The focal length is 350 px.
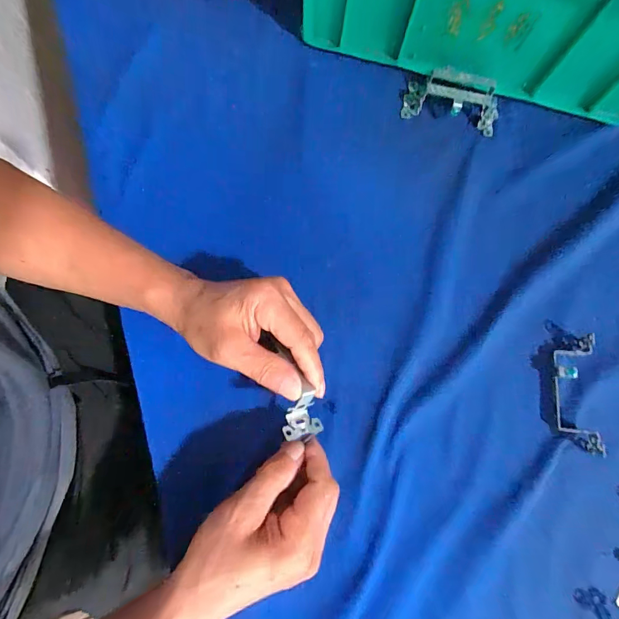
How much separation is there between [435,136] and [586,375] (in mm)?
294

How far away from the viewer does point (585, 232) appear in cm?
36.3

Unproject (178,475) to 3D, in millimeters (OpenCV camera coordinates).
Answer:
(-113, 144, 306)

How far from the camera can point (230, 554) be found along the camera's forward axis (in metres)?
0.223

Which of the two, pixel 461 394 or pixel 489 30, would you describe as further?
pixel 489 30

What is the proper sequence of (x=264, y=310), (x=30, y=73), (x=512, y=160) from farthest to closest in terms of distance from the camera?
(x=30, y=73) > (x=512, y=160) > (x=264, y=310)

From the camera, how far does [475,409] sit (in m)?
0.320

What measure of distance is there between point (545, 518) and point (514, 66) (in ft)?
1.466

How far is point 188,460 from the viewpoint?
0.309m

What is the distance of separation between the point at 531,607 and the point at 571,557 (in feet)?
0.185

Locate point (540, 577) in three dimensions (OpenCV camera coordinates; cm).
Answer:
(18.7, 21.7, 28.6)

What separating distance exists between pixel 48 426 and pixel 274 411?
210 millimetres

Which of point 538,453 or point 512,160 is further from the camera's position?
point 512,160

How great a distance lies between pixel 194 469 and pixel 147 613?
0.097 metres

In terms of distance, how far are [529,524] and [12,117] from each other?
1070mm

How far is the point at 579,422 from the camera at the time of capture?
1.049 ft

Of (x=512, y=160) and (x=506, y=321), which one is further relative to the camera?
(x=512, y=160)

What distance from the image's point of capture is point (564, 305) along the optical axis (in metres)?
0.353

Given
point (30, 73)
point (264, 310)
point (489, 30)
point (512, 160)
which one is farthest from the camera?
point (30, 73)

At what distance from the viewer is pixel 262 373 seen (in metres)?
0.250

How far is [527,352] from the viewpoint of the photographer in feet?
1.100

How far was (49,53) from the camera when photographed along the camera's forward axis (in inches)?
25.54

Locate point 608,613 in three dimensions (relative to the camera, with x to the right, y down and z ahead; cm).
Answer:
(24.1, 24.5, 28.6)
